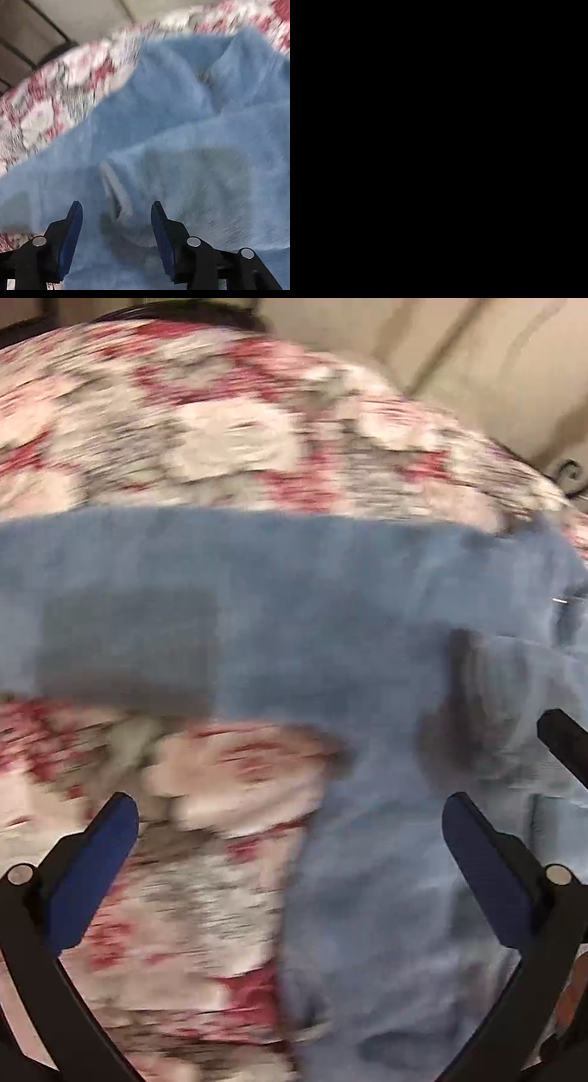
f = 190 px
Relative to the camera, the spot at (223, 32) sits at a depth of 0.208 meters.
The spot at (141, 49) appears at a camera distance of 0.216 meters.
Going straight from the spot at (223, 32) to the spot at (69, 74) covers 0.285 meters.
